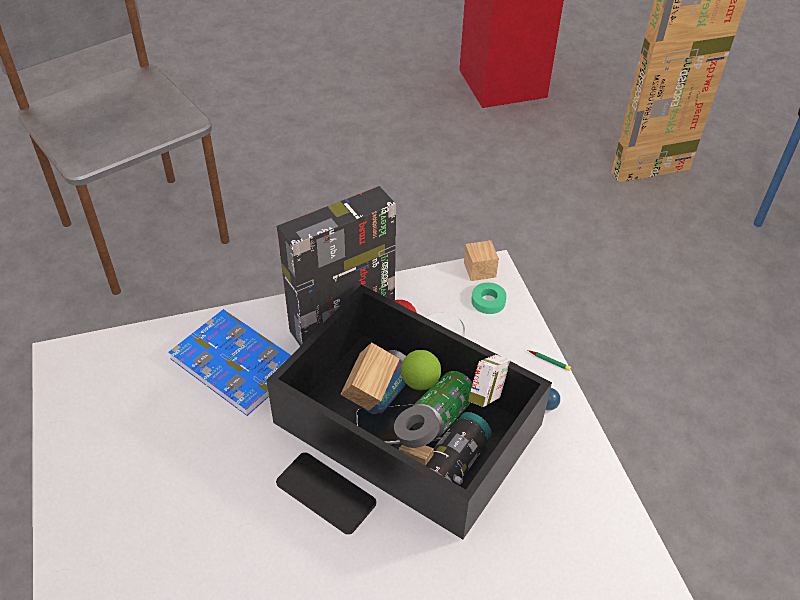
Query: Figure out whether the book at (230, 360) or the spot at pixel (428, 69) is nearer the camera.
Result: It's the book at (230, 360).
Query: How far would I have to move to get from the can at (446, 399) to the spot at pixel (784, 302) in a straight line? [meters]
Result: Approximately 1.68 meters.
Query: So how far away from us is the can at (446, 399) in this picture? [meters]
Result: The camera is 1.40 meters from the can at (446, 399).
